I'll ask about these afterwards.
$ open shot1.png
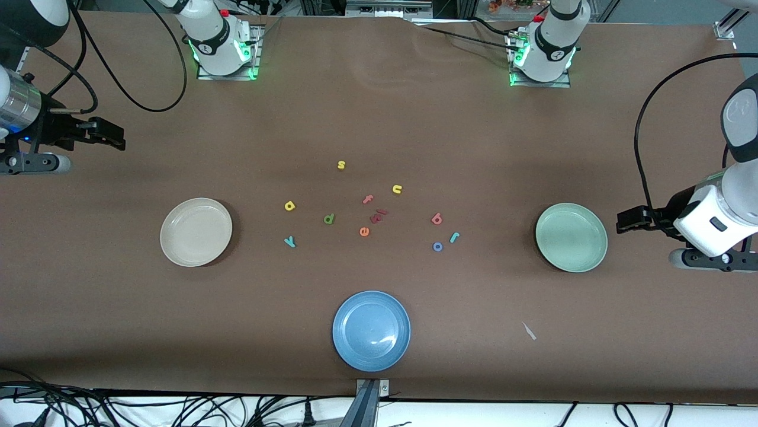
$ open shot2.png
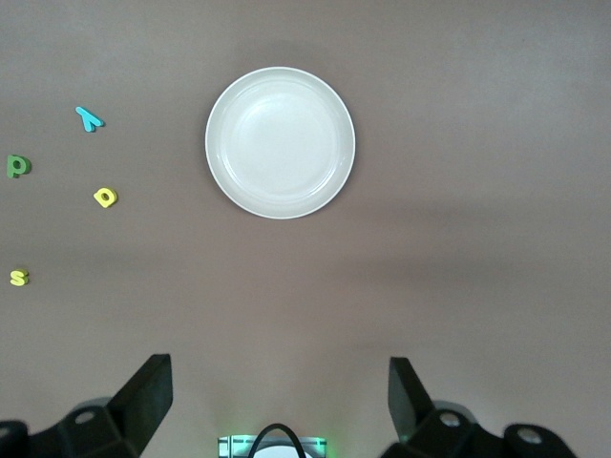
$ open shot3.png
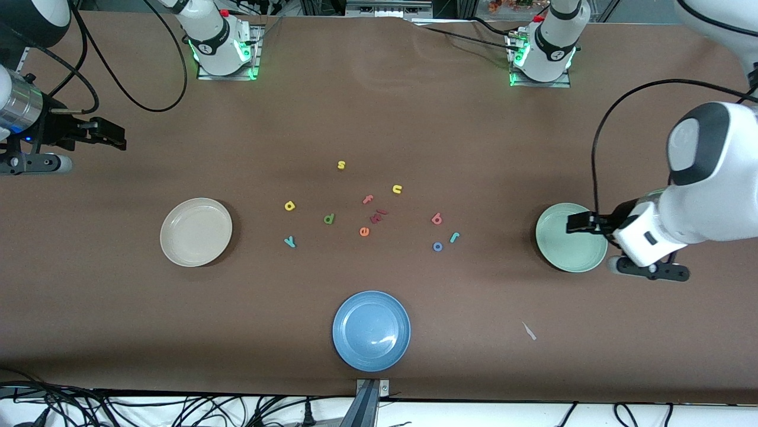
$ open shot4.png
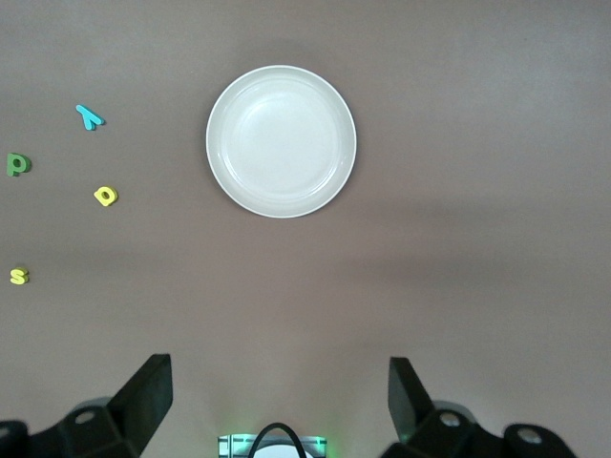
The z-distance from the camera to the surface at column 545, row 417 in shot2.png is 26.5 in.
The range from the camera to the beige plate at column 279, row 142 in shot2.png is 20.0 in.
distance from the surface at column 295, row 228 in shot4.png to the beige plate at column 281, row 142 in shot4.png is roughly 5.0 in
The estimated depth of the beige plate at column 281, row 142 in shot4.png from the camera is 20.0 in.
